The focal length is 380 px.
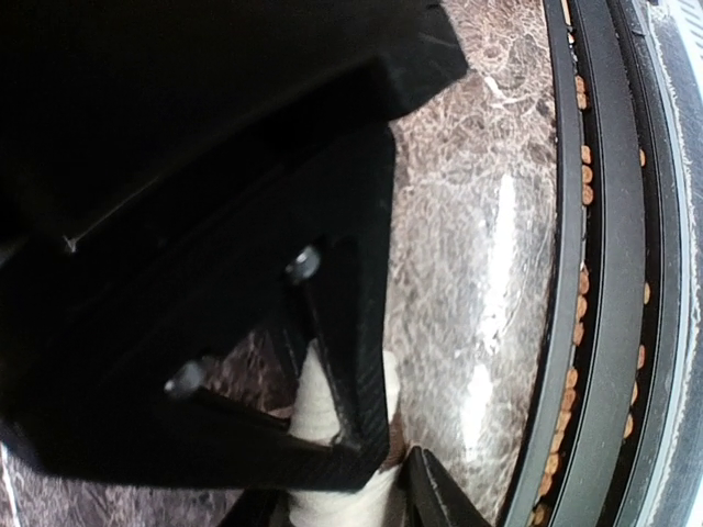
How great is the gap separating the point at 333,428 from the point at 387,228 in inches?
1.78

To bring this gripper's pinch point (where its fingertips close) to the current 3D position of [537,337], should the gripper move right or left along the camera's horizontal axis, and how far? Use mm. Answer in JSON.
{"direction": "right", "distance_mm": 60}

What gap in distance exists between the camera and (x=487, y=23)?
134 millimetres

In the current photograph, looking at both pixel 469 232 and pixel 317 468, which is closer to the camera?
pixel 317 468

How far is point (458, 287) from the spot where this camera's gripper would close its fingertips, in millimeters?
61

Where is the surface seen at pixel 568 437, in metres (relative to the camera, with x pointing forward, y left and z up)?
(0.102, -0.076, -0.058)

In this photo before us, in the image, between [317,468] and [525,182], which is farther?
[525,182]

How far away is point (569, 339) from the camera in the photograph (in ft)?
0.35

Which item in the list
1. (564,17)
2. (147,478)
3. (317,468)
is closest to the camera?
(147,478)

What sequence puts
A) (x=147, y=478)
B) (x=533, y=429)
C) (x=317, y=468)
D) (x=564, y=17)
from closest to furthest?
1. (x=147, y=478)
2. (x=317, y=468)
3. (x=533, y=429)
4. (x=564, y=17)

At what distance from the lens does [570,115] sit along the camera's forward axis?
0.12 meters

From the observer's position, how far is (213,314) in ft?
0.13

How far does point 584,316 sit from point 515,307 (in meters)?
0.03

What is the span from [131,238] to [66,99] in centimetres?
1.4

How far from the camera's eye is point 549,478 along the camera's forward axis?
101 mm

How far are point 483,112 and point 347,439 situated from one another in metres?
0.12

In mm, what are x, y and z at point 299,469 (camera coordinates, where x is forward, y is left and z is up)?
(63, 8, -38)

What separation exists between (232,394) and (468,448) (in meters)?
0.08

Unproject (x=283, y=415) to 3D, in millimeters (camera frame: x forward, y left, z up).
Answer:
(110, 18, -47)

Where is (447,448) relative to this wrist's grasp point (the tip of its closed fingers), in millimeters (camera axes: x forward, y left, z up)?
(13, -30, -4)

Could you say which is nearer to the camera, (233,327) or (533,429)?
(233,327)

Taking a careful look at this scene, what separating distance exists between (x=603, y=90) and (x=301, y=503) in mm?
183

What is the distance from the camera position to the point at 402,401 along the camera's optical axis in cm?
10.8

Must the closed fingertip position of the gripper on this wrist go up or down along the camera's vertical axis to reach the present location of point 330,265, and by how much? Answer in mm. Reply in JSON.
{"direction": "up", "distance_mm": 52}

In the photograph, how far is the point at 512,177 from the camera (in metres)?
0.12

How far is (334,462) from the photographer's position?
0.07 meters

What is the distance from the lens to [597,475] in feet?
0.31
